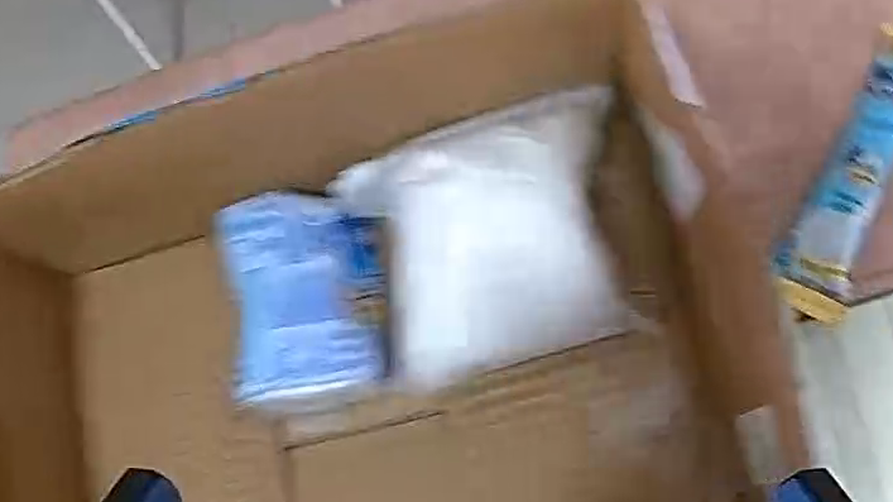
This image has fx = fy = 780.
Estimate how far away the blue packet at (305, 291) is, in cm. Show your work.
True span ~ 9.6 cm
Opposite edges: (293, 193), (319, 400)
Apparent span = sqrt((319 - 293)**2 + (400 - 193)**2) = 209 px
Distance = focal length * true span / apparent span = 780 * 9.6 / 209 = 35.8 cm
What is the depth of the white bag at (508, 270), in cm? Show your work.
True span ~ 10.4 cm
Opposite edges: (461, 125), (537, 357)
Apparent span = sqrt((537 - 461)**2 + (357 - 125)**2) = 244 px
Distance = focal length * true span / apparent span = 780 * 10.4 / 244 = 33.2 cm
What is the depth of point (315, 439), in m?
0.351
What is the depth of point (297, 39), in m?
0.432
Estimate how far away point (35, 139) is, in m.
0.443
